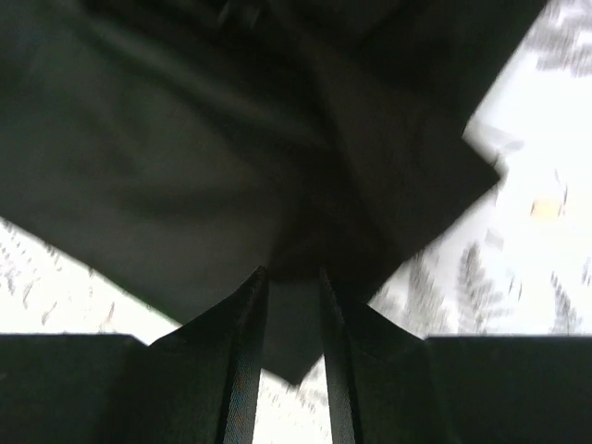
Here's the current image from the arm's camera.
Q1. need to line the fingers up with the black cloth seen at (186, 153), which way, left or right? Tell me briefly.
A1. Left!

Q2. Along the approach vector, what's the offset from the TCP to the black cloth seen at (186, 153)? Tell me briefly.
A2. Roughly 35 millimetres ahead of the tips.

